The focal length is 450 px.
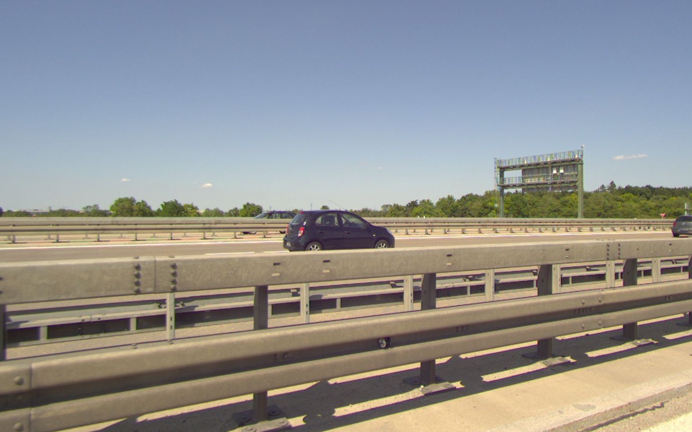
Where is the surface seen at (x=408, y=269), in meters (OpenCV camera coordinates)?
(0.45, 0.36, 3.20)

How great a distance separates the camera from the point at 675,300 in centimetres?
443

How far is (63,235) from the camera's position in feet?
61.7

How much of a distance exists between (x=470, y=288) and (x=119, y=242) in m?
15.2

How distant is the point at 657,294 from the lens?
170 inches

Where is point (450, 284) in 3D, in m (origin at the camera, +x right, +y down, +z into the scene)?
(1.41, 0.89, 6.02)

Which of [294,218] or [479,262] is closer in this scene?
[479,262]

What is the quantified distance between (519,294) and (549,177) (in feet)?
204

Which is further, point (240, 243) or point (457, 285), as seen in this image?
point (240, 243)

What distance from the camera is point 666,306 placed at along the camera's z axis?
4.24 metres

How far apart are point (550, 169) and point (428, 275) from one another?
68930mm

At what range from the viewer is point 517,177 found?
69.8 m

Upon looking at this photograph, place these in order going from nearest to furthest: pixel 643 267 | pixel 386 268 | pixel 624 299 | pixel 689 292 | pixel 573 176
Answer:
pixel 386 268, pixel 624 299, pixel 689 292, pixel 643 267, pixel 573 176

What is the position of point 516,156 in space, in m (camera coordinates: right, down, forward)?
(27.16, -9.21, 70.36)

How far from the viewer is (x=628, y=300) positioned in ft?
13.5

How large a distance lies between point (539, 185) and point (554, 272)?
66.9 meters

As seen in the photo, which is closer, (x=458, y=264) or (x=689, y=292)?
(x=458, y=264)

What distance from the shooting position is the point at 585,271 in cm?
731

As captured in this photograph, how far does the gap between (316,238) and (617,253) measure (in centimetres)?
1056

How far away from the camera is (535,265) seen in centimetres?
411

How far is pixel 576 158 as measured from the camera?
200 feet

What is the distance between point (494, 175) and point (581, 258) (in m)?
73.1

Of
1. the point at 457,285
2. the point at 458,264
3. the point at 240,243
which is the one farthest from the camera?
the point at 240,243
